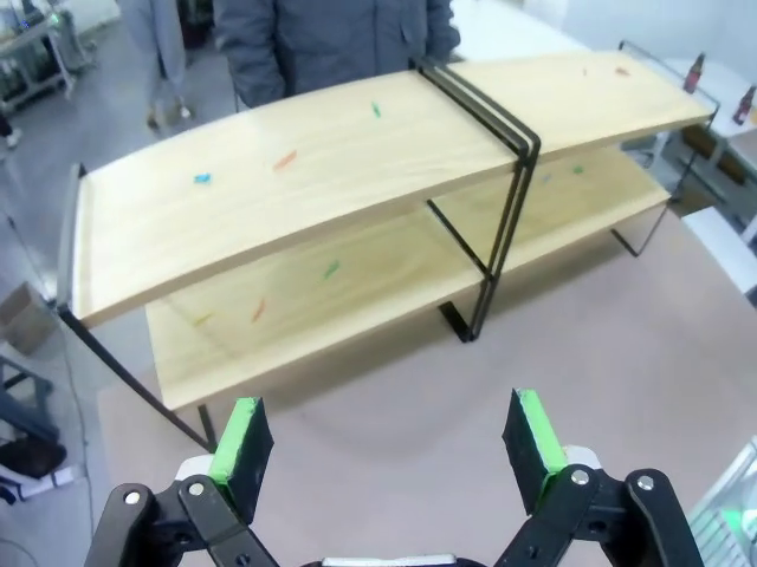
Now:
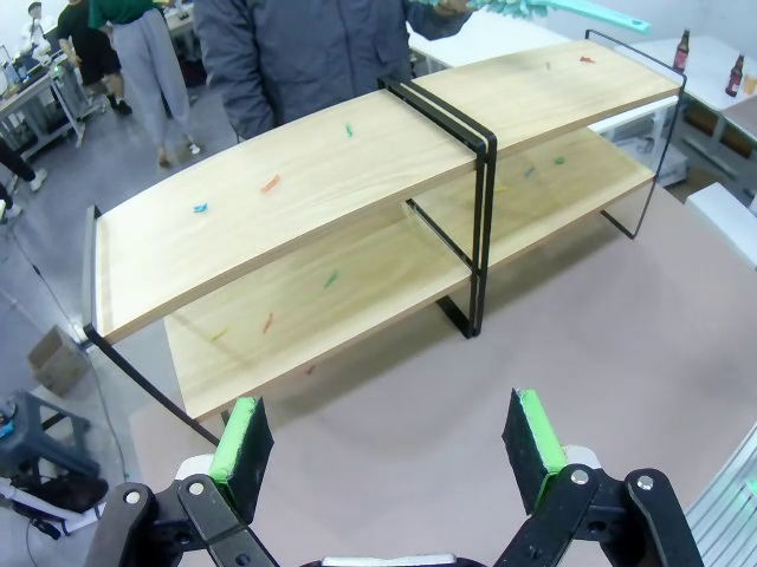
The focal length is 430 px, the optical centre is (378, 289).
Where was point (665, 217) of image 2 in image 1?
[669, 239]
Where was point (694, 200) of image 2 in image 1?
[689, 221]
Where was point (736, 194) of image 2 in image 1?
[728, 220]
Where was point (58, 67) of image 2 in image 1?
[56, 16]
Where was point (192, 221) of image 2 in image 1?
[191, 192]
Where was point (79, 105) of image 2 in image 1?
[73, 56]
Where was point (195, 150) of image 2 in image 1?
[185, 114]
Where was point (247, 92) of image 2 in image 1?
[262, 58]
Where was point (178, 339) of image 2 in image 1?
[158, 319]
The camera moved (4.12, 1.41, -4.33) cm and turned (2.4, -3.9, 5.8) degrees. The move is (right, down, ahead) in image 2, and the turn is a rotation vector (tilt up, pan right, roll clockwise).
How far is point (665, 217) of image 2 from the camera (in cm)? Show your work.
Same point in image 1: (669, 239)
Lens distortion: too large to triangulate
Depth: about 77.0 cm
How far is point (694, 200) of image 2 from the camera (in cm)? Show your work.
Same point in image 1: (689, 221)
Lens distortion: too large to triangulate
Depth: about 136.5 cm
